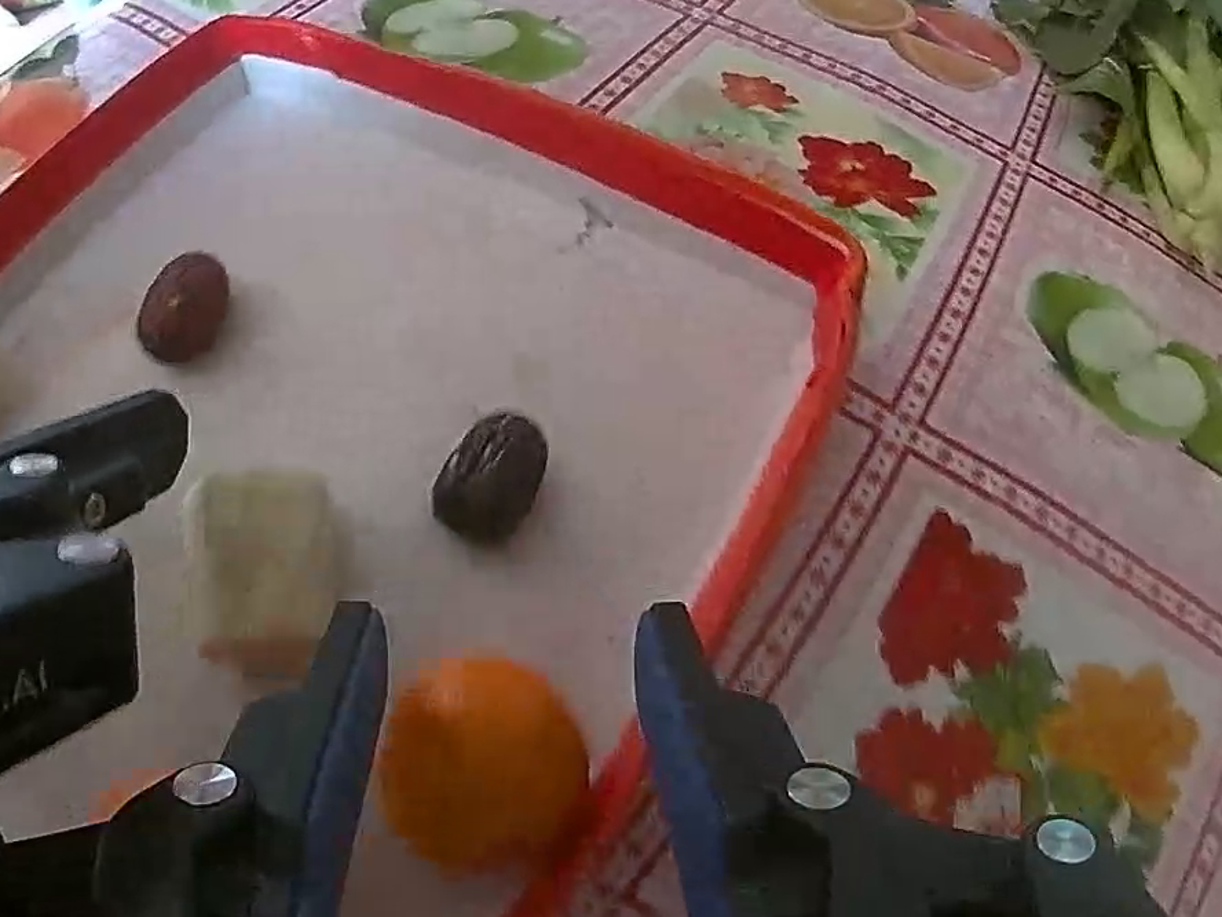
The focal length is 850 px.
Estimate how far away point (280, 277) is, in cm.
20.7
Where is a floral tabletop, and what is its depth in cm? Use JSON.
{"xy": [987, 456], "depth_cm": 17.3}
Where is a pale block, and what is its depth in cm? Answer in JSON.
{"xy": [260, 580], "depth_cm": 13.9}
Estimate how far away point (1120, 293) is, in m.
0.196
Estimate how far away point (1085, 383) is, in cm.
18.2
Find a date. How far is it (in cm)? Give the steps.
Location: (491, 477)
Endpoints: (457, 535), (531, 420)
Span in pixels = √((531 − 457)² + (535 − 420)²) = 137 px
Real span ≈ 2.6 cm
Depth = focal length × real span ÷ span in pixels = 850 × 2.6 ÷ 137 = 16.1 cm
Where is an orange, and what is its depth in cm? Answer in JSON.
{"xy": [487, 762], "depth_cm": 11.7}
